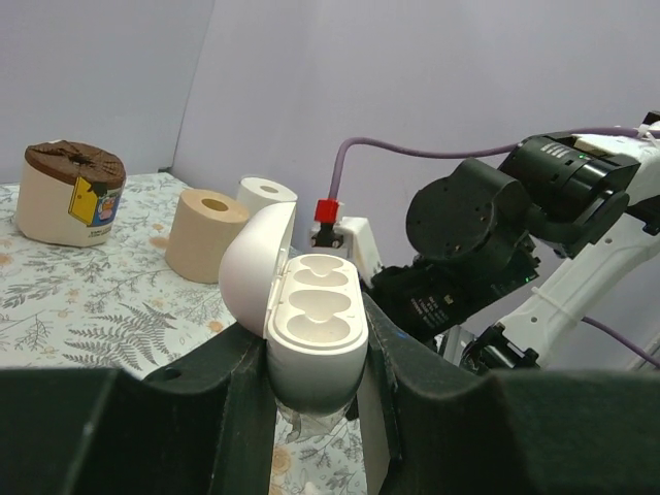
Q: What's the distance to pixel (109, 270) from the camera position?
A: approx. 21.4 in
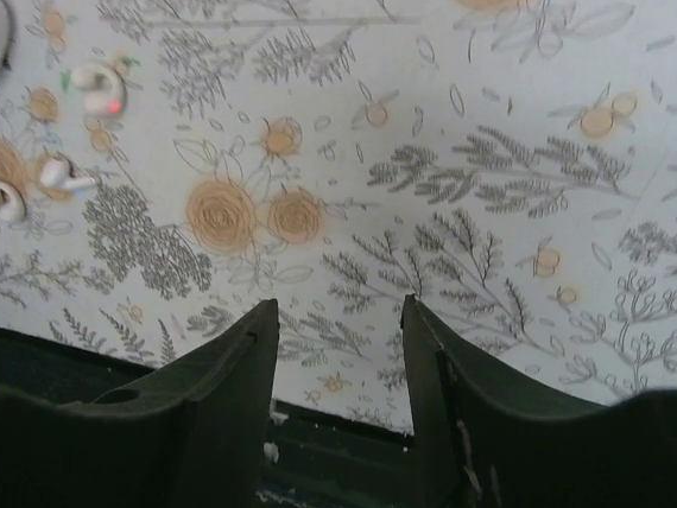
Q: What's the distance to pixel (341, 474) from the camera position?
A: approx. 11.2 in
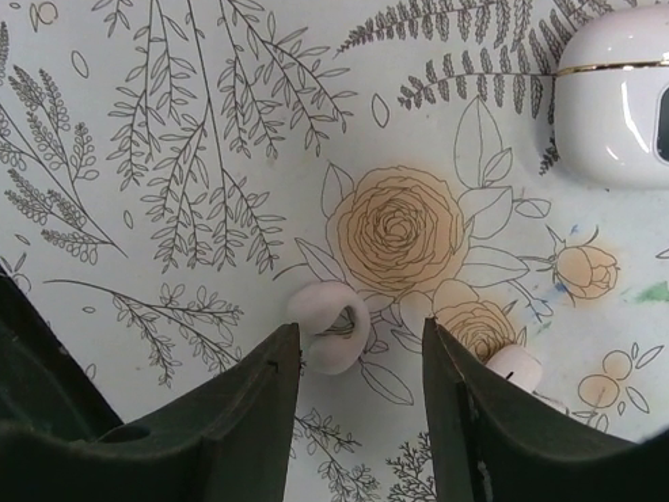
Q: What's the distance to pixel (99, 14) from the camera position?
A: approx. 6.3 in
